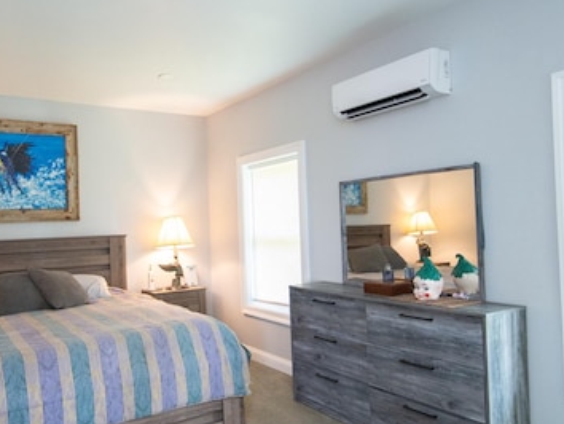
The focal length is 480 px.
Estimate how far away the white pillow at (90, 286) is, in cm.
418.9
